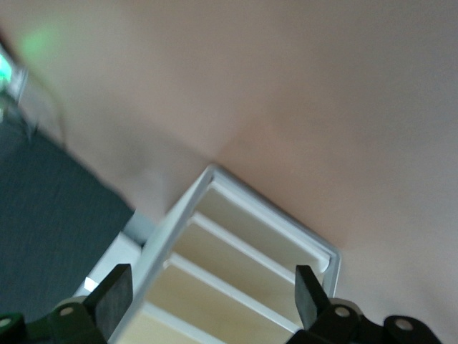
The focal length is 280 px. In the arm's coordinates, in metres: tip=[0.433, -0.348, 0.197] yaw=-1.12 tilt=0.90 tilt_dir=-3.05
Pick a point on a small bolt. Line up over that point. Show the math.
Small bolt: at (403, 324)
Spot straight below the gripper: (300, 89)
Gap right in the image ≈ 0.079 m
Gap up in the image ≈ 0.060 m, ignoring height (the point only appears below the landing spot because of the viewpoint)
Image right, in the arm's axes = (cos(yaw), sin(yaw)) = (cos(-1.12), sin(-1.12)) = (0.436, -0.900)
Image up, in the arm's axes = (-sin(yaw), cos(yaw)) = (0.900, 0.436)
Move = gap right · image right + gap up · image up = 0.079 · (0.436, -0.900) + 0.060 · (0.900, 0.436) = (0.088, -0.045) m
Goal = tip + move = (0.433, -0.348) + (0.088, -0.045) = (0.521, -0.393) m
Distance to move = √(0.088² + (-0.045)²) = 0.099 m
Already lined up (within 0.02 m)? 0.099 ≥ 0.02, so no
